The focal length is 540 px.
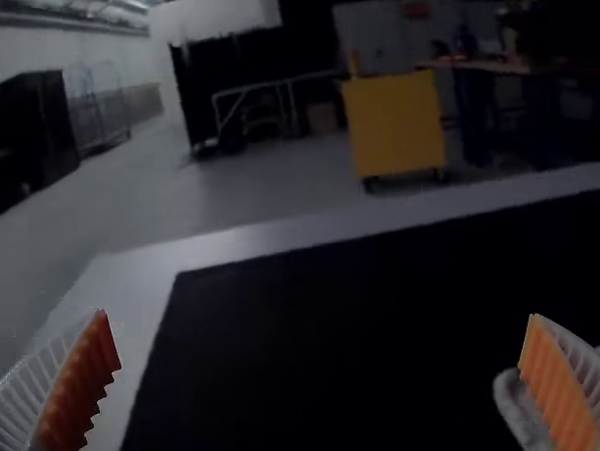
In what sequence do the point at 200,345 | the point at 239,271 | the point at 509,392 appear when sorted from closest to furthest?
1. the point at 509,392
2. the point at 200,345
3. the point at 239,271

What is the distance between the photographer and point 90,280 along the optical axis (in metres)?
1.04

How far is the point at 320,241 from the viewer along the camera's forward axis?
101.7 cm

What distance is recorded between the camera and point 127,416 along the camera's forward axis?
0.54m

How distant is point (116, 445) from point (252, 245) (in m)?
0.62

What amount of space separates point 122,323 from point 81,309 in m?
0.15

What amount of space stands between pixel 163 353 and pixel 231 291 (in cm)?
19.2

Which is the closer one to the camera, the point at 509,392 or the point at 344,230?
the point at 509,392

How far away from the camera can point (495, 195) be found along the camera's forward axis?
109.6cm

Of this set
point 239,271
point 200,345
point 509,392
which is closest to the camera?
point 509,392

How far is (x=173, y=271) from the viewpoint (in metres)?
1.01

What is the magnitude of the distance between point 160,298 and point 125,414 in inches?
13.42

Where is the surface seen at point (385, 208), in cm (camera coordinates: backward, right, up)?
(-115.8, 18.3, 3.7)

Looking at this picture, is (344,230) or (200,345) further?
(344,230)

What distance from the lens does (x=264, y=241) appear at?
108.7cm

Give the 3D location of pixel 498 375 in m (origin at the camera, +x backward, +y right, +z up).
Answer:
(-0.465, 0.187, -0.142)

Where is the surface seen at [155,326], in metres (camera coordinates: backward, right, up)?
(-0.765, -0.216, -0.149)

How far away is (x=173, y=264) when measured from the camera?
1.05 m

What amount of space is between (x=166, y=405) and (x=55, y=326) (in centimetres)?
39.1

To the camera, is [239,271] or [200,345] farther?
[239,271]

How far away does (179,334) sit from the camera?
0.72 m

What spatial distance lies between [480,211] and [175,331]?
0.62 metres

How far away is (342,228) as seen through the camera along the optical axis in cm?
106.7
